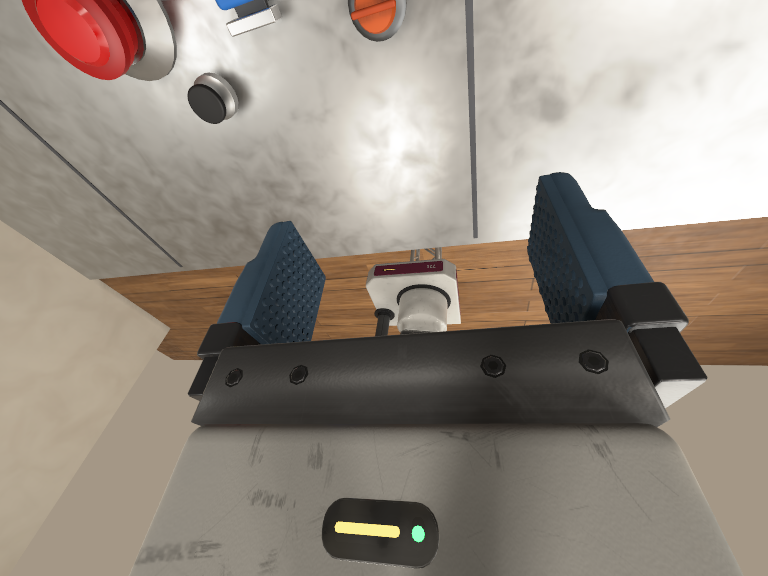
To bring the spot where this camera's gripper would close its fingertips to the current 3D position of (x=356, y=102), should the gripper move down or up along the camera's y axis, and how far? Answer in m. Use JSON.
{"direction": "up", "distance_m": 0.297}

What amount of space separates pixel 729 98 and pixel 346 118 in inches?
23.25

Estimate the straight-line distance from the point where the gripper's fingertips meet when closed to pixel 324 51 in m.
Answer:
0.494

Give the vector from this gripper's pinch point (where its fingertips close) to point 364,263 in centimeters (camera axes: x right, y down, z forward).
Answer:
(-14.9, -14.9, 197.7)

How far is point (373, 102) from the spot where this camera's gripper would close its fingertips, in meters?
0.487

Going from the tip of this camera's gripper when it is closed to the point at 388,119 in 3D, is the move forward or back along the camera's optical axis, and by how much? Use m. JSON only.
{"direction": "forward", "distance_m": 0.404}

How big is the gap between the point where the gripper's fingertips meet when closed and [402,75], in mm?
472

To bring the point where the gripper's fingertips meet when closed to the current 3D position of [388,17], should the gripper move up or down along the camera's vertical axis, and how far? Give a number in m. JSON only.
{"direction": "up", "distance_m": 0.333}

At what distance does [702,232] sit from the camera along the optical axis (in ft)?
5.182

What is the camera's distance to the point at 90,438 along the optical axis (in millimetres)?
2606

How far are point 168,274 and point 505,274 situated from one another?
267.4cm

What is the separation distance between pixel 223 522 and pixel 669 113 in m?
0.710

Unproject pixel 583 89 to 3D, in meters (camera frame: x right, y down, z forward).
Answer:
(0.307, -0.306, 0.463)

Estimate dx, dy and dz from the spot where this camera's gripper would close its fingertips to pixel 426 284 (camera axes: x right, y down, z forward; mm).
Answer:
(146, 9, 985)

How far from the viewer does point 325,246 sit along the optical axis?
0.805 meters

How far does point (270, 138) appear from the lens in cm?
58.9

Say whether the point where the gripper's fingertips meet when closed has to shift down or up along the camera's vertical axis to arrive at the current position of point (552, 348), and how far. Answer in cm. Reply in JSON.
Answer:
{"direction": "down", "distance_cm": 3.4}

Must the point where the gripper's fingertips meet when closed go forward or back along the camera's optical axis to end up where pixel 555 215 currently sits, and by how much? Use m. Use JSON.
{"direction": "back", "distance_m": 0.037}

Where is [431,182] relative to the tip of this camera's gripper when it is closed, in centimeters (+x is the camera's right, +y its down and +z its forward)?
(8.6, -19.5, 48.9)

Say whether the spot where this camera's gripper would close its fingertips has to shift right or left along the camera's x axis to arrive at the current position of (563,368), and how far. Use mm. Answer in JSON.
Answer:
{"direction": "right", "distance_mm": 22}
